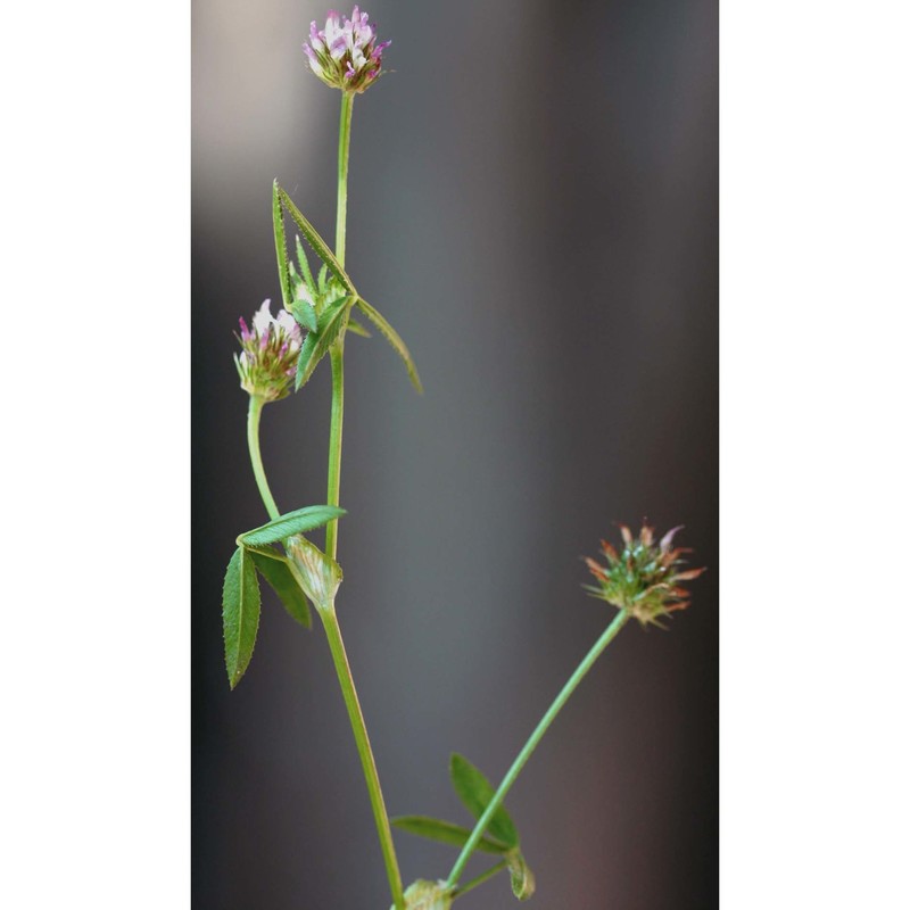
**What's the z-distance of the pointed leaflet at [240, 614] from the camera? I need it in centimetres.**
roughly 14.7 cm

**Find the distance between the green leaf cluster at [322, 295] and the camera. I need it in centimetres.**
roughly 15.0 cm

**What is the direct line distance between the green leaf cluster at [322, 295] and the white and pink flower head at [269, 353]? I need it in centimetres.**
roughly 0.8 cm

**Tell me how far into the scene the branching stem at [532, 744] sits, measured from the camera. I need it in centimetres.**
roughly 14.3 cm

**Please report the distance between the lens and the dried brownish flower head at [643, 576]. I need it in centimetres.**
roughly 14.1 cm

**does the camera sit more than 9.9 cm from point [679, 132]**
yep

